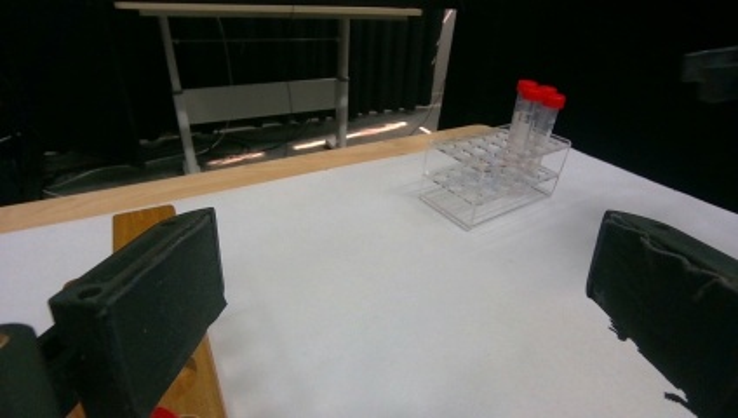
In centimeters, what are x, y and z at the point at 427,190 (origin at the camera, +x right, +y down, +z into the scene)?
(7.1, -2.3, 46.3)

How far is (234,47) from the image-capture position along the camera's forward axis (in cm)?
187.2

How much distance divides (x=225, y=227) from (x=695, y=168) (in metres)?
1.069

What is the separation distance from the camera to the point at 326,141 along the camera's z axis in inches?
84.70

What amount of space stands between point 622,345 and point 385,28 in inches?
93.78

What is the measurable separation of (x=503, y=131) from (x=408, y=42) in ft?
7.343

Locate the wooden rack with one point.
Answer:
(143, 222)

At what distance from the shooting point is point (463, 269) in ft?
1.128

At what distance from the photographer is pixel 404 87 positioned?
264.1cm

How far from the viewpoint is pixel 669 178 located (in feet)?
3.132

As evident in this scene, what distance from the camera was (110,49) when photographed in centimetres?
129.5

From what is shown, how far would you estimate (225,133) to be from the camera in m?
2.130

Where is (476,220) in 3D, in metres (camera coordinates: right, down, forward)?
(0.117, 0.011, 0.413)

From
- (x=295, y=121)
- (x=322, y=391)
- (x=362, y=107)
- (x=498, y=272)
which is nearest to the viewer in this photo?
(x=322, y=391)

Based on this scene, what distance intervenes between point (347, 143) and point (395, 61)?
2.452 feet

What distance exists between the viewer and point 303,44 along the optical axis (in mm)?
2087

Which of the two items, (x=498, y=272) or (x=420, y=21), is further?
(x=420, y=21)

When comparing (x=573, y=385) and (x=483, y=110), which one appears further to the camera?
(x=483, y=110)
